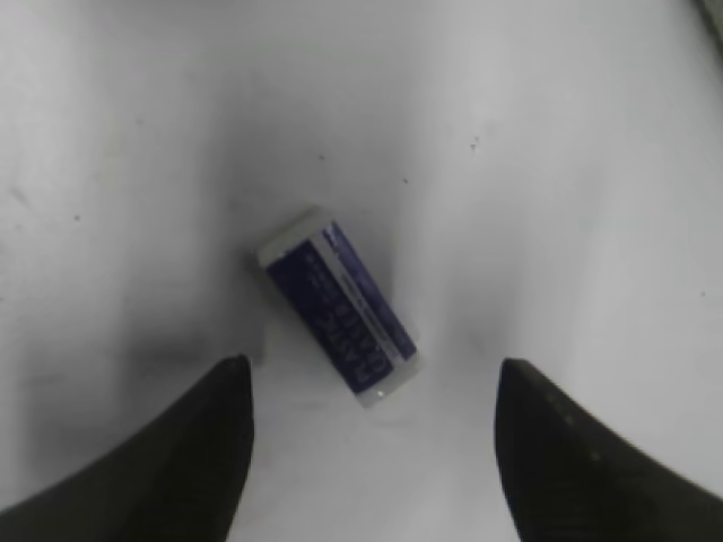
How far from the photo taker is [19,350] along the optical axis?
0.125 meters

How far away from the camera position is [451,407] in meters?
0.166

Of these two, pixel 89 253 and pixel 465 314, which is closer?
pixel 89 253

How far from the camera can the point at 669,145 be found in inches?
6.33

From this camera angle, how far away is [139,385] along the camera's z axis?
0.136 metres

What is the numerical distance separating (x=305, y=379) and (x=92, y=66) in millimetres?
90

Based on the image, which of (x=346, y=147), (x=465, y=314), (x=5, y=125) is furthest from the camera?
(x=465, y=314)

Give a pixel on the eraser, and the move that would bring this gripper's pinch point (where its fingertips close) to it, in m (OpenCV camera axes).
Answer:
[340,306], offset (-0.008, -0.022, 0.013)

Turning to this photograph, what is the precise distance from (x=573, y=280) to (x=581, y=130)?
44mm

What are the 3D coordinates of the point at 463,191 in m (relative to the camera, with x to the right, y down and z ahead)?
(0.027, -0.015, 0.146)

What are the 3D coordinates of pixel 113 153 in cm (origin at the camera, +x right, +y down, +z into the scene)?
(-5.3, -2.1, 11.9)

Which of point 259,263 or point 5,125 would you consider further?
point 259,263

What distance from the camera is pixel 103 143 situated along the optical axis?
0.118 m

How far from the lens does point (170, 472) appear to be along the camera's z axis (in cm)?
7.6

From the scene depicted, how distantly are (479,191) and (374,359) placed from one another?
0.171ft

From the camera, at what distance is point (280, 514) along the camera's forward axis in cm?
15.9

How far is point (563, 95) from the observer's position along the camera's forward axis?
147 mm

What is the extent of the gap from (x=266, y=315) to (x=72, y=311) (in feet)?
0.142
